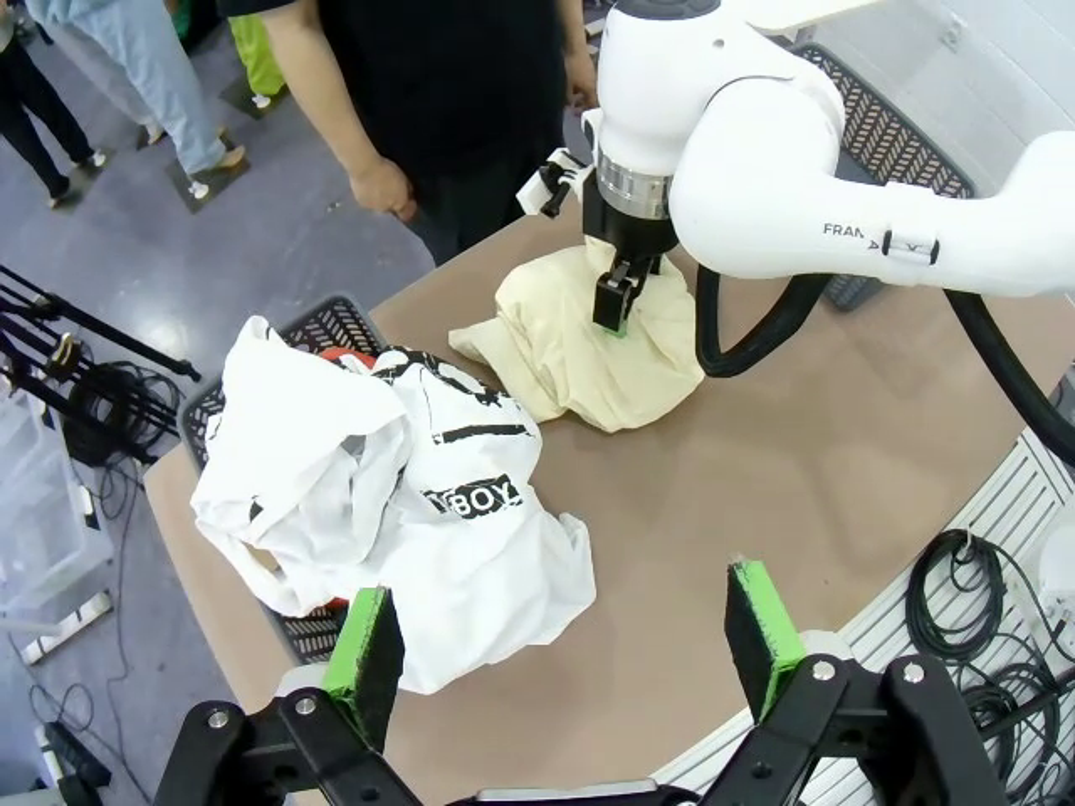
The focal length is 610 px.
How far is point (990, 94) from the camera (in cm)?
128.2
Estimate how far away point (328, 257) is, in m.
1.781
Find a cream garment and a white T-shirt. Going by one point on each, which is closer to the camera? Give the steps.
Cream garment: pixel (588, 345), depth ≈ 59.9 cm
White T-shirt: pixel (395, 502), depth ≈ 46.5 cm
Comparison: 46.5 < 59.9
Answer: white T-shirt
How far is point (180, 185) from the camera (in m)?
1.982
